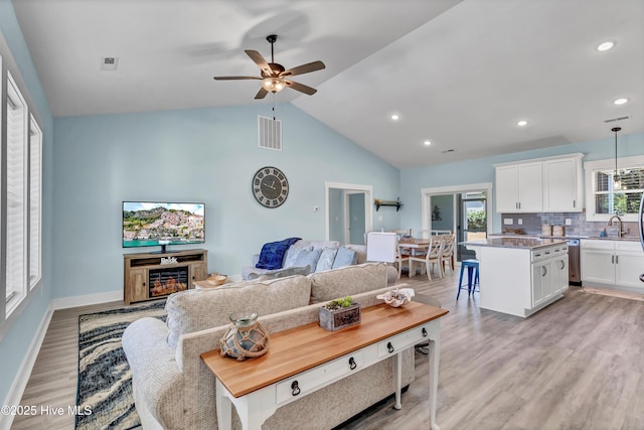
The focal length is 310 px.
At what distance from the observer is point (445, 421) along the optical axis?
1.98 metres

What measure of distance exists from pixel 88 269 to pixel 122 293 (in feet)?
1.94

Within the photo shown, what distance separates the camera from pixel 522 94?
15.5 feet

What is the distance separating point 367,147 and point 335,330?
6.74 m

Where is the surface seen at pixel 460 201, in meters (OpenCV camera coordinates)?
(3.54, -0.33, 7.88)

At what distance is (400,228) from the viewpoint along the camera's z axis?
29.4ft

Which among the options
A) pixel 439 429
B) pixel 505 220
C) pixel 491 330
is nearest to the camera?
pixel 439 429

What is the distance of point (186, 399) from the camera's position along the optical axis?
133cm

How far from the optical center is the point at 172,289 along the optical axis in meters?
4.80

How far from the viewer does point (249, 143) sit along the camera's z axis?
19.6 feet

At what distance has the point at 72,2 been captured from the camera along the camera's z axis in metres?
2.22

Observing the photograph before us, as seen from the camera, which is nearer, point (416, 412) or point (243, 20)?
point (416, 412)

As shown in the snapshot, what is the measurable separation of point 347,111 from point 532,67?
10.5 ft

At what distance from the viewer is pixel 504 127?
18.8 ft

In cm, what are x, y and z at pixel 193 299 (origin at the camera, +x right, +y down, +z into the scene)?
(-62, 41, 148)

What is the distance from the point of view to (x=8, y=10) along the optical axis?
6.86 ft

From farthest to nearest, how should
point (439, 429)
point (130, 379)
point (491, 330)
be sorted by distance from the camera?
point (491, 330) > point (130, 379) > point (439, 429)

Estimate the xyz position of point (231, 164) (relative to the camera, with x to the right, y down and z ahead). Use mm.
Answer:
(-1691, -944, 5785)

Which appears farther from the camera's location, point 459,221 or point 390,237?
point 459,221

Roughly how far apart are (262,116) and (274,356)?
553cm

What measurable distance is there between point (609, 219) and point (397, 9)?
5.29m

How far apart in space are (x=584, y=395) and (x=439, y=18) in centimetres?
392

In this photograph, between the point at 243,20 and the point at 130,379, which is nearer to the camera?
the point at 130,379
